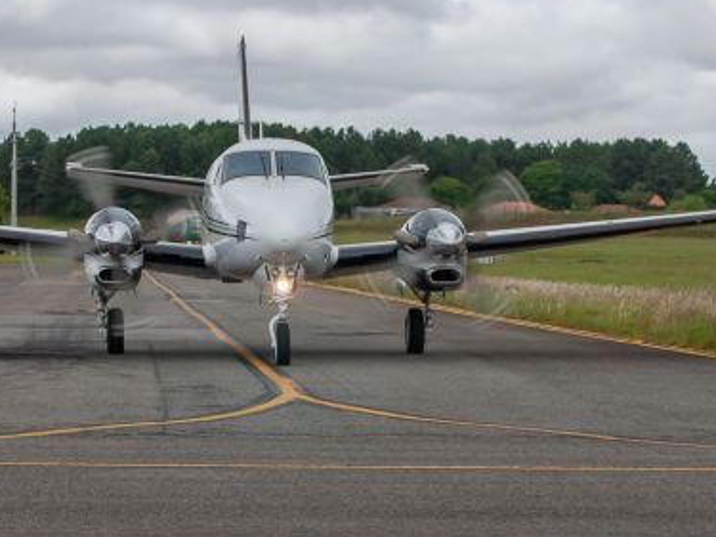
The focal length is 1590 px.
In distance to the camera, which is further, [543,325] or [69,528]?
[543,325]

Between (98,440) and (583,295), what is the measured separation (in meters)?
30.5

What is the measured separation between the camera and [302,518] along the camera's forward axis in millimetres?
10647

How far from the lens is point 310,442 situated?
14.7 metres

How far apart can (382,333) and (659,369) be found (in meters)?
9.83

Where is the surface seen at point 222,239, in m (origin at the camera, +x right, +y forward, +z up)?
(-2.17, 25.48, 0.46)

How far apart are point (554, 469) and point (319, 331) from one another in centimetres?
1988

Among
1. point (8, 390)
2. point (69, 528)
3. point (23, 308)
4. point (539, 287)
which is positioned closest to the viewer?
point (69, 528)

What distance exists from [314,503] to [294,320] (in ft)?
84.8

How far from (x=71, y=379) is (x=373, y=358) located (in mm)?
6167

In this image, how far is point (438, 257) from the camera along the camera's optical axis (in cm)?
2562

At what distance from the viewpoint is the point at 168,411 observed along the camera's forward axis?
17213 millimetres

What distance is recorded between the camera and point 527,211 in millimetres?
28478

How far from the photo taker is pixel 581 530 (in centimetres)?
1044

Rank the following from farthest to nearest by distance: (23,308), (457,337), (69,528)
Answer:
(23,308)
(457,337)
(69,528)

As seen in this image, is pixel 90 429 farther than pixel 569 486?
Yes

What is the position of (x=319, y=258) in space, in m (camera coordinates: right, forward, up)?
(-0.60, 24.87, 0.15)

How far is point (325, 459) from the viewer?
13572mm

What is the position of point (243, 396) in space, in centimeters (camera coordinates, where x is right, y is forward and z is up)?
(-137, 1909, -153)

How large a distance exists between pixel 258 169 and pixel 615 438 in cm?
1162

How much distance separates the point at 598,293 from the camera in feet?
147

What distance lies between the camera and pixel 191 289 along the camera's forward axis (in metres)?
58.1

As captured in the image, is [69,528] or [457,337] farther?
[457,337]
